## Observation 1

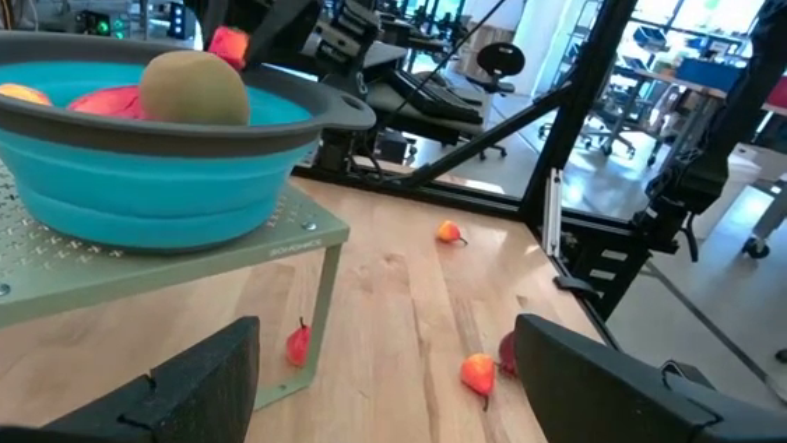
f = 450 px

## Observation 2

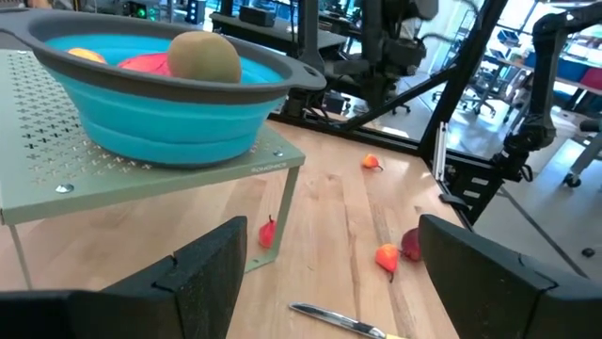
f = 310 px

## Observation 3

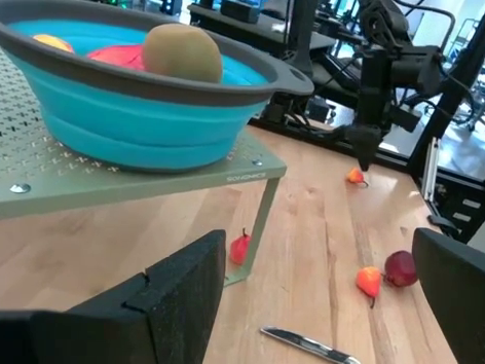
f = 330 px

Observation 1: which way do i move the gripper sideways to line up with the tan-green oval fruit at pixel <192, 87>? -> left
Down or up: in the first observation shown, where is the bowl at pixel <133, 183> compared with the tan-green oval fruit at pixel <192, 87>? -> down
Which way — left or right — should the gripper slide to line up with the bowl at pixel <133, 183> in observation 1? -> left
